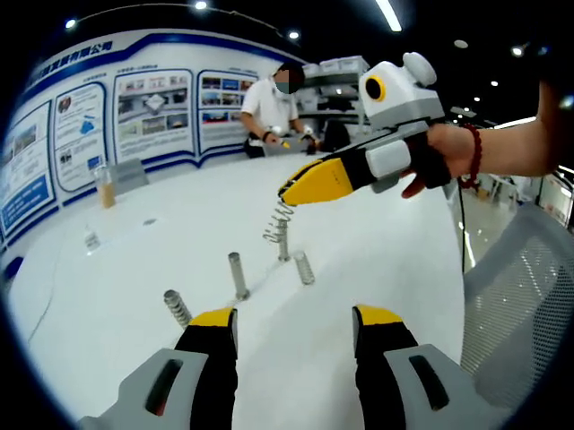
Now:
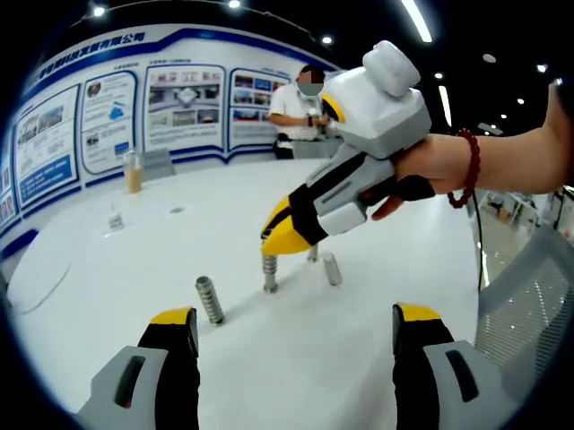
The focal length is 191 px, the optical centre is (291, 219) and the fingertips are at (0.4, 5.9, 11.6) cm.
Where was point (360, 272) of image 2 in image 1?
[335, 267]
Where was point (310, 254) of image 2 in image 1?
[281, 254]
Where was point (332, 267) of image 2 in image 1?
[303, 266]
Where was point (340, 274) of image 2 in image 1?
[313, 273]
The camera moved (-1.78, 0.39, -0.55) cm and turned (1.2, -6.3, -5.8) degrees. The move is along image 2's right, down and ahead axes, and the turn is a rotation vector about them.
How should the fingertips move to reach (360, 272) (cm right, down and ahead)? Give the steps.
Match in image 1: (335, 267)
Lens distortion: small
Without the rotation = (335, 267) rotated by (-1.2, 6.3, 5.8) degrees = (353, 278)
Shift in x = 353 - 360 = -7 px, too small to triangulate
Depth ≈ 24.2 cm
Right of the camera ≈ 9.5 cm
Down from the camera ≈ 7.3 cm
From the fingertips = (right, down, depth) - fingertips = (9.5, 7.3, 24.2) - (0.4, 5.9, 11.6) = (9.1, 1.4, 12.6) cm
Between the fingers? no
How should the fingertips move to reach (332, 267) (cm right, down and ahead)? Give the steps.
Match in image 1: (303, 266)
Lens distortion: small
Without the rotation = (303, 266) rotated by (-1.2, 6.3, 5.8) degrees = (319, 273)
Shift in x = 319 - 332 = -13 px
Pixels from centre = 319 - 291 = 28 px
Depth = (focal length × move right - pixels from centre × move ahead) / shift = (191 × (-1.78) - 28 × (-0.55)) / (-13) = (-339.98 - (-15.4)) / (-13) = -324.58 / (-13) = 25.0 cm
Right of the camera ≈ 5.6 cm
Down from the camera ≈ 6.5 cm
From the fingertips = (right, down, depth) - fingertips = (5.6, 6.5, 25.0) - (0.4, 5.9, 11.6) = (5.2, 0.6, 13.4) cm
Between the fingers? no
